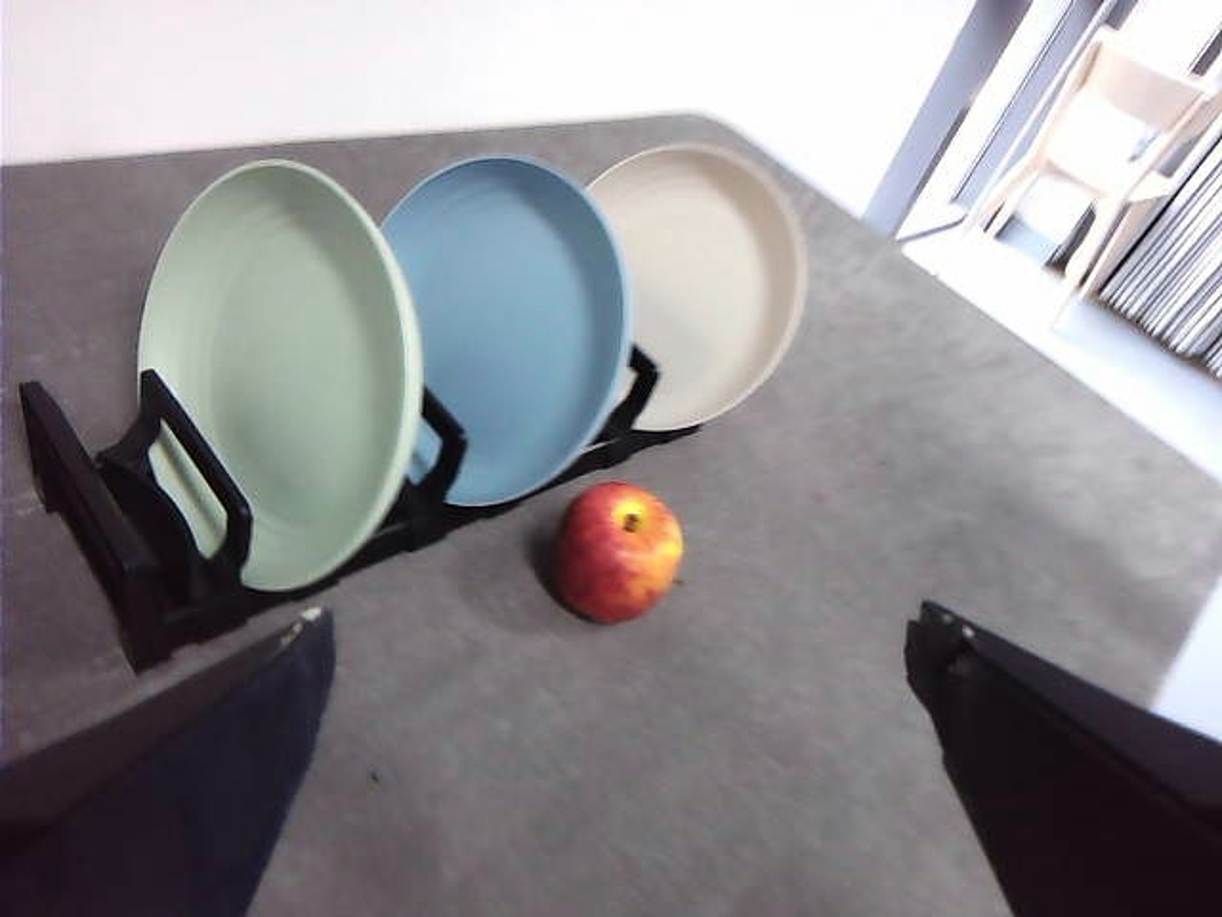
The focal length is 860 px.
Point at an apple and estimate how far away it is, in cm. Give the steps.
Location: (617, 549)
Edge pixels: (594, 620), (638, 488)
Span in pixels = √((638 − 594)² + (620 − 488)²) = 139 px
True span ≈ 7.8 cm
Depth = focal length × true span ÷ span in pixels = 860 × 7.8 ÷ 139 = 48.3 cm
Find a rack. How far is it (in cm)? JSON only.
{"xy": [176, 597], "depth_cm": 41.7}
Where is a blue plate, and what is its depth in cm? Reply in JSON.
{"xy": [503, 247], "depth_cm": 51.2}
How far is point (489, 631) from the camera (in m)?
0.475
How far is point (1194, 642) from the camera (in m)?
0.662
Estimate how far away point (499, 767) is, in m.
0.422
